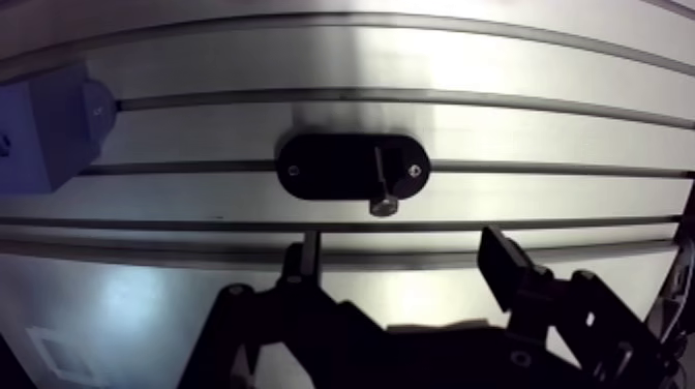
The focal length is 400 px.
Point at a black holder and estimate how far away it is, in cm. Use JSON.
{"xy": [320, 166], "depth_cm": 26.0}
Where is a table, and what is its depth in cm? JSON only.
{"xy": [466, 124], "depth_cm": 26.0}
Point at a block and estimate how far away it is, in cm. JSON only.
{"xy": [42, 129], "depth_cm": 19.6}
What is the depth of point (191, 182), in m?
0.282
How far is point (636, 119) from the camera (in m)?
0.256
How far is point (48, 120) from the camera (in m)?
0.200
